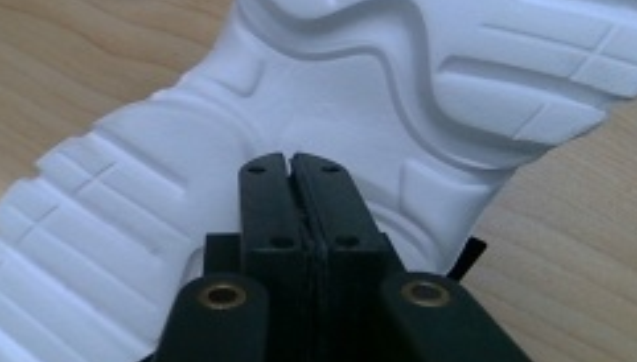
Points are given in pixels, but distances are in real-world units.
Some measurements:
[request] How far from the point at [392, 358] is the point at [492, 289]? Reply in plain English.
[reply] Roughly 5.6 in.
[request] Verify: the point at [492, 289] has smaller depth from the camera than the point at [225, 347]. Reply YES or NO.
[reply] NO
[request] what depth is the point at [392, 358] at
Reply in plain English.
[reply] I'd estimate 2.7 in.
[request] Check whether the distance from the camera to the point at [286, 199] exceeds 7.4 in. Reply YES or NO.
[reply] NO
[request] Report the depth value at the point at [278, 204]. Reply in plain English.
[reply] Depth: 3.4 in.
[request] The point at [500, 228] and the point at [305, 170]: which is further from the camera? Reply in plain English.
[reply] The point at [500, 228] sits farther back.
